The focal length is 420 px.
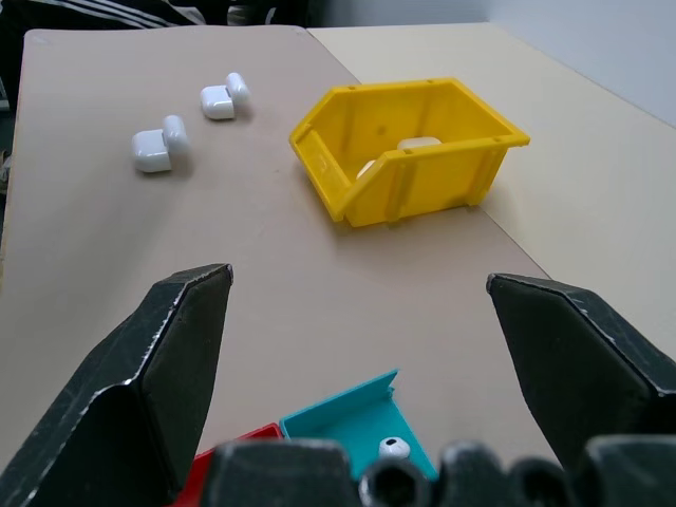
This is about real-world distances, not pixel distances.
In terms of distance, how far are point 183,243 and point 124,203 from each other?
71 mm

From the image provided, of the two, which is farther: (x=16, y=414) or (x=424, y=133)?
(x=424, y=133)

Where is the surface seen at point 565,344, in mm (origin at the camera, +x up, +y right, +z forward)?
(-16, 40, 72)

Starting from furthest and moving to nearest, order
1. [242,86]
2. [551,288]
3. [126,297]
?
[242,86] > [126,297] > [551,288]

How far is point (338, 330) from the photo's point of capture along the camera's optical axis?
27.5cm

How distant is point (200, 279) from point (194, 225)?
0.265m

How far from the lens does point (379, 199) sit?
331 millimetres

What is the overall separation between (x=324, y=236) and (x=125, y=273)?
0.148 m

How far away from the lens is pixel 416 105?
16.03 inches

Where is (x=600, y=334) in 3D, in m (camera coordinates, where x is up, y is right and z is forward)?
(-0.013, 0.042, 0.064)

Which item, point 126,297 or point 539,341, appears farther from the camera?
point 126,297

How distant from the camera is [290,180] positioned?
1.261 feet

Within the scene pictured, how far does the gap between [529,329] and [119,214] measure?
1.062 ft

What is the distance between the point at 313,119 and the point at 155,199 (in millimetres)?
152

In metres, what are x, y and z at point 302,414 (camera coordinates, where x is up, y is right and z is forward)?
(-0.080, -0.015, 0.207)

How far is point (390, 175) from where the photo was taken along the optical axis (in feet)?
1.033

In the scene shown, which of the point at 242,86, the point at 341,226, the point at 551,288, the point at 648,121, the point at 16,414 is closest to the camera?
the point at 551,288

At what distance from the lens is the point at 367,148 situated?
1.360 ft

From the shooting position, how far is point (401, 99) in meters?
0.396

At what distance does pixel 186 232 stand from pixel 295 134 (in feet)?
0.442

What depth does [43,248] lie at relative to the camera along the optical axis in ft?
0.964

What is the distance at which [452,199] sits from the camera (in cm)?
37.1

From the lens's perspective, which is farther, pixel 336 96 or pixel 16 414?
pixel 336 96
